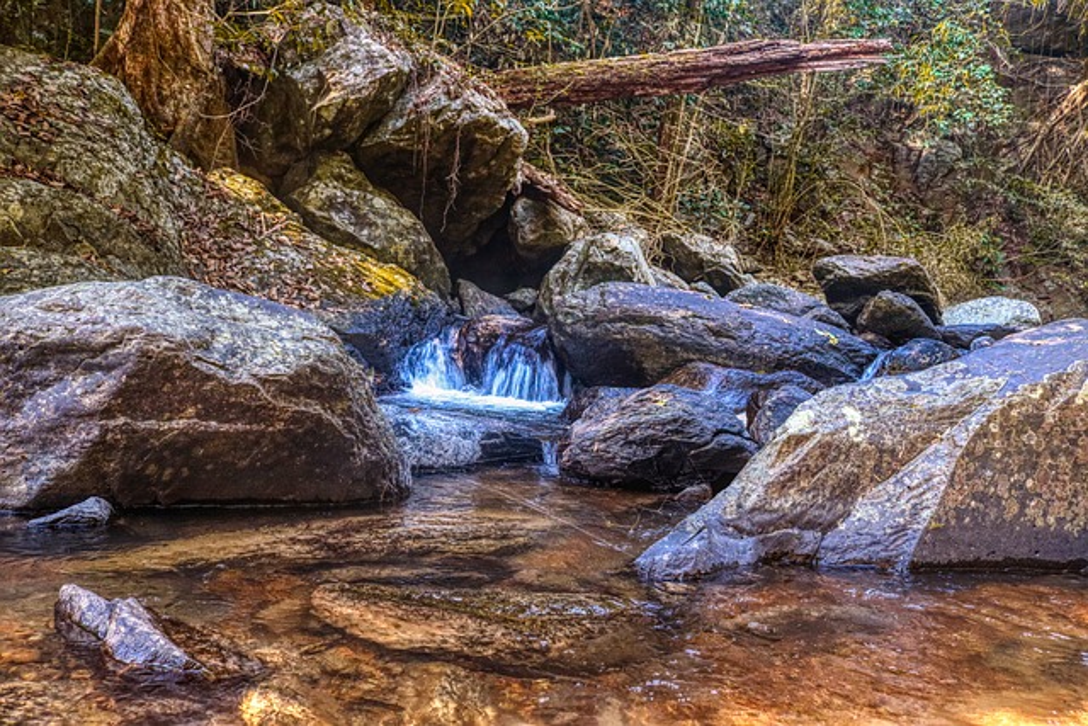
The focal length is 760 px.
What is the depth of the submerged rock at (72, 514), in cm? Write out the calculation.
Edges: (29, 520), (114, 515)
True size: about 33.3 cm
Size in pixels = sqrt((114 - 29)^2 + (520 - 515)^2) = 85 px
Depth = focal length * true size / size in pixels = 760 * 33.3 / 85 = 297.7 cm
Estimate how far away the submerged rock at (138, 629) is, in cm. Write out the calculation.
Edges: (56, 599), (205, 670)
True size: about 40.9 cm
Size in pixels = sqrt((205 - 56)^2 + (670 - 599)^2) = 165 px
Depth = focal length * true size / size in pixels = 760 * 40.9 / 165 = 188.4 cm
